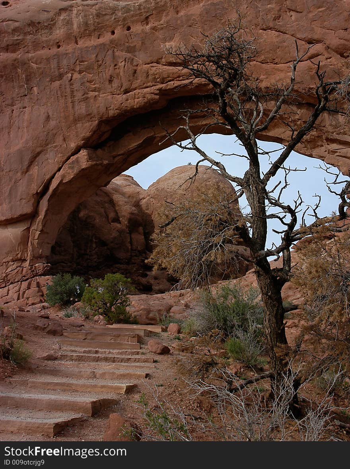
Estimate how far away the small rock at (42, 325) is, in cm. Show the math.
Endpoints: (34, 325), (49, 325)
Actual size ≈ 33.1 cm
Size in the image = 49 - 34 = 15 px
Focal length ≈ 400 px
Distance = focal length · actual size / size in the image = 400 · 33.1 / 15 = 882.7 cm
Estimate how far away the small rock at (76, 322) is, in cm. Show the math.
Endpoints: (67, 322), (84, 324)
Actual size ≈ 41.6 cm
Size in the image = √((84 - 67)² + (324 - 322)²) = 17 px
Distance = focal length · actual size / size in the image = 400 · 41.6 / 17 = 978.8 cm
